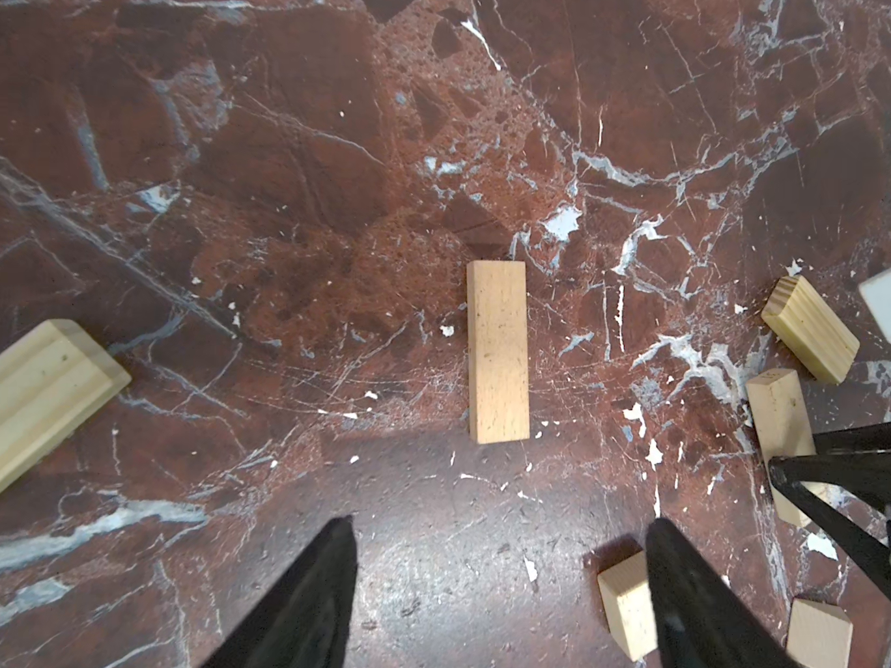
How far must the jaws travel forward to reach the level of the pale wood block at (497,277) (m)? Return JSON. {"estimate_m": 0.119}
